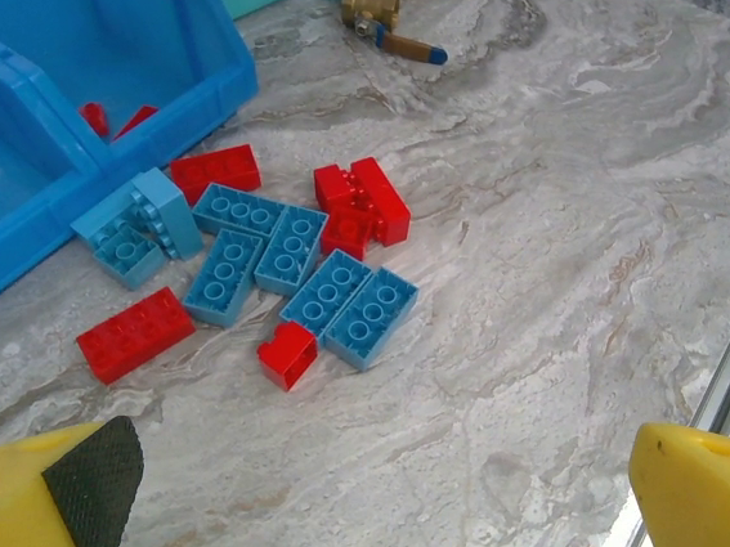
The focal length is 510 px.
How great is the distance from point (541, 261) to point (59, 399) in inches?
13.43

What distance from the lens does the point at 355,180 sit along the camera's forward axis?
0.384 meters

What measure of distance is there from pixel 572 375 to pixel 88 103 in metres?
0.447

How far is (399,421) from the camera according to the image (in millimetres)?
315

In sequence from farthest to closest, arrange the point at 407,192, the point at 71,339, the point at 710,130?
the point at 710,130 → the point at 407,192 → the point at 71,339

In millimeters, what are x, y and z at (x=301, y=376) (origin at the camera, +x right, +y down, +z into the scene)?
(-40, 66, 328)

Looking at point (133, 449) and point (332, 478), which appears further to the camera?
point (332, 478)

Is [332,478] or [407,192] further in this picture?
[407,192]

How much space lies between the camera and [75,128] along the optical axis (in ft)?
1.078

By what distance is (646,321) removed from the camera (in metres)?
0.355

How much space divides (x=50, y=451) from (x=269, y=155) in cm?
37.6

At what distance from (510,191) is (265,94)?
243 mm

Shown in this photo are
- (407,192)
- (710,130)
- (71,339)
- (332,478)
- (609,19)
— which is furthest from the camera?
(609,19)

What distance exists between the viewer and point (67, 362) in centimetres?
32.8

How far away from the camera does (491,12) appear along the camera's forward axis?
55.7 centimetres

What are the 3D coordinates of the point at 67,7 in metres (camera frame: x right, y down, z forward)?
(-0.287, -0.257, 0.481)

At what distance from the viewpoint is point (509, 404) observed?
32.2 cm

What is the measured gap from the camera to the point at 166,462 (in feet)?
0.979

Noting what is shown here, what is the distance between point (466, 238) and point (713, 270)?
0.191 meters

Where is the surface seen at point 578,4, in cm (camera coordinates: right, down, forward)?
(24.9, -31.4, 57.2)

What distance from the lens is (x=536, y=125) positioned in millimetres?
459

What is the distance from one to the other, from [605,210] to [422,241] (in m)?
0.157

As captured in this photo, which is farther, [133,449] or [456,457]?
[456,457]
